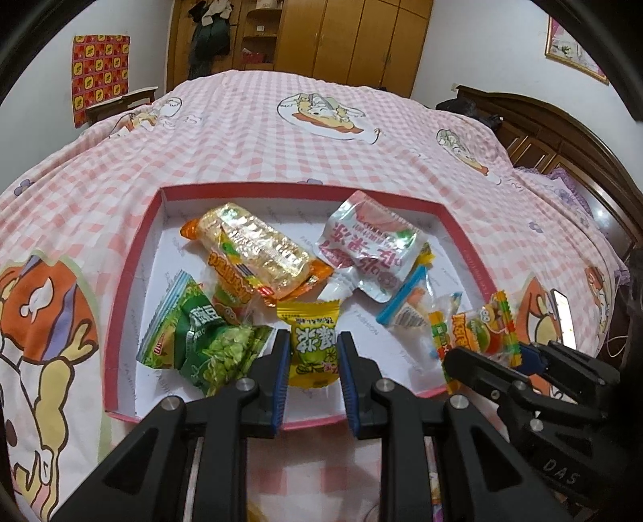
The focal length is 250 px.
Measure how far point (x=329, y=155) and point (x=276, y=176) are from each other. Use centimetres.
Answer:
15 cm
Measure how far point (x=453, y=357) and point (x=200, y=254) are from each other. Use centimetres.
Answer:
18 cm
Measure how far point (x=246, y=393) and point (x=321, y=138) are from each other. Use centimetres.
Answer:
48 cm
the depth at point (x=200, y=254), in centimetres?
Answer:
17 cm
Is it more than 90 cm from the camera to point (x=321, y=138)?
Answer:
no
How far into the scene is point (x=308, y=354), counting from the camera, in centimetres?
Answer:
11 cm
